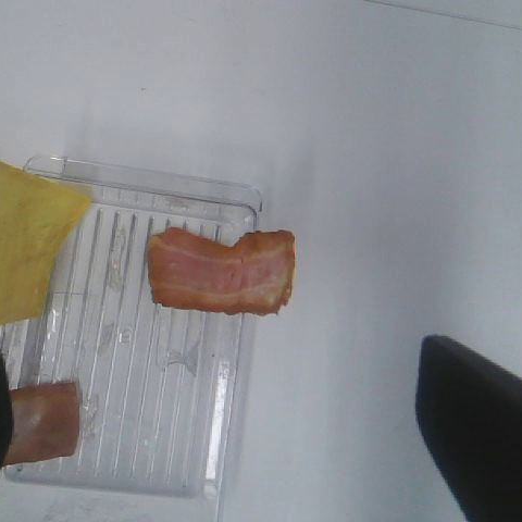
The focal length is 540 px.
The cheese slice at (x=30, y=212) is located 198 mm from the end effector's fingertips.
